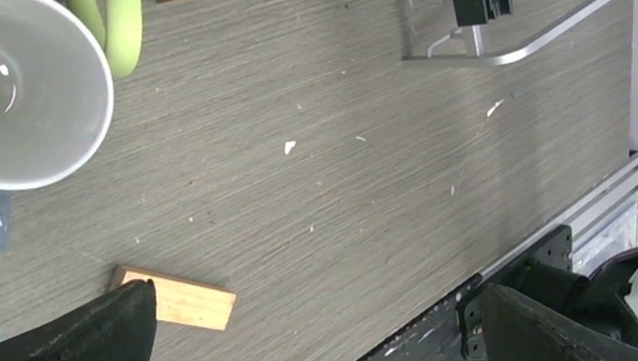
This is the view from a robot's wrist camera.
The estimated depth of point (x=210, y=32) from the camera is 32.8 centimeters.
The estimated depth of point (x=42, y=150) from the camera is 21.1 centimeters.
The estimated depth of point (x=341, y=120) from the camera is 40.0 centimeters.
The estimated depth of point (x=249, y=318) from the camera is 37.3 centimeters.
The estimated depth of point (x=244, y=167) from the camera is 35.5 centimeters.
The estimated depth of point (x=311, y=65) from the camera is 37.7 centimeters.
